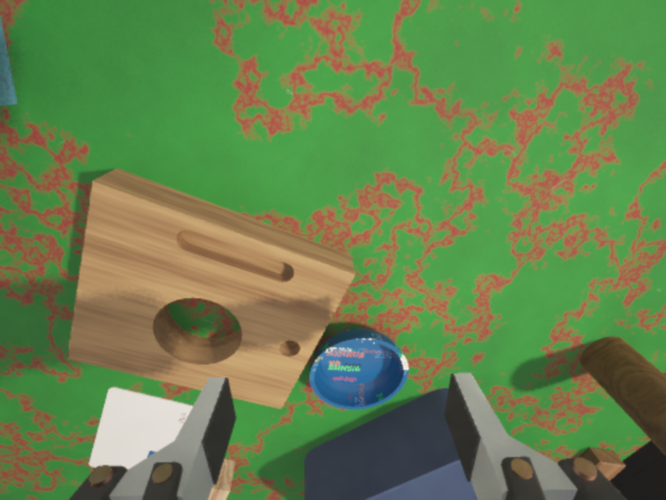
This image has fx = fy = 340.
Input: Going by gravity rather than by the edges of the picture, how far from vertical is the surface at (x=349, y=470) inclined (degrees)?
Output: 0
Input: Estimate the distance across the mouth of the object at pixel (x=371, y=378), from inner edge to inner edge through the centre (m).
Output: 0.05
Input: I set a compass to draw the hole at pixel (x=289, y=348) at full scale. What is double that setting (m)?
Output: 0.01
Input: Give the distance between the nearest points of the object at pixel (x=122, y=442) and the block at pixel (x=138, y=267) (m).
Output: 0.04
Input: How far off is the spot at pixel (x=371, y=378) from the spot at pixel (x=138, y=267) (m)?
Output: 0.15
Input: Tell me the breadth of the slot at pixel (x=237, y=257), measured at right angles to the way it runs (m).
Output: 0.01
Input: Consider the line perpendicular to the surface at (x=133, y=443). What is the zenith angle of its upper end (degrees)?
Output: 0
